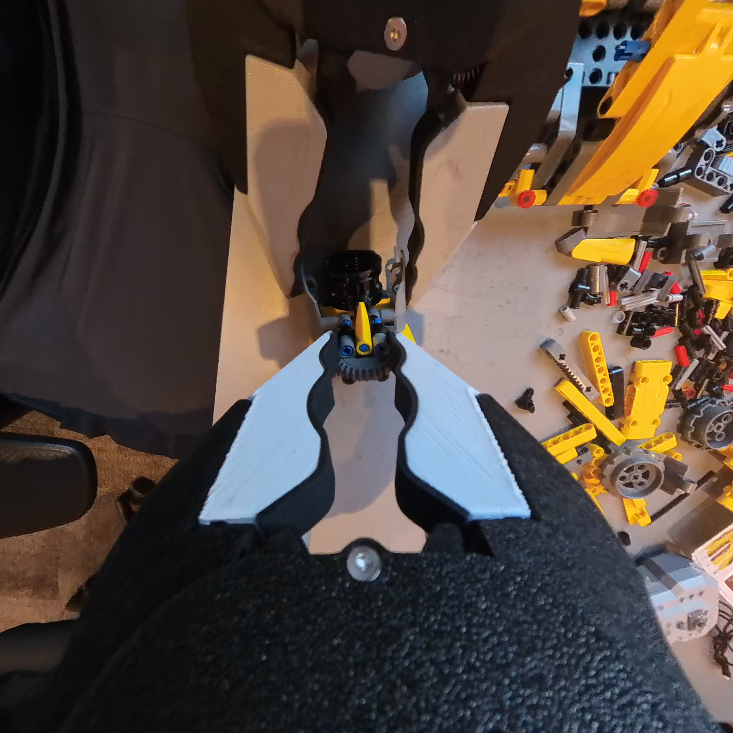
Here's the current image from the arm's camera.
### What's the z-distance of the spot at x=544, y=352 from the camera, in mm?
203 mm

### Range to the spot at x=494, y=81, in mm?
89 mm

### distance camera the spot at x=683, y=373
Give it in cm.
21.3 cm

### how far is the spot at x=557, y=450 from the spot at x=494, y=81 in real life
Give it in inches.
8.3 in

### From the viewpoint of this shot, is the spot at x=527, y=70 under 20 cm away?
yep

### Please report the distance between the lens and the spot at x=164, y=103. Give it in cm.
22.3 cm

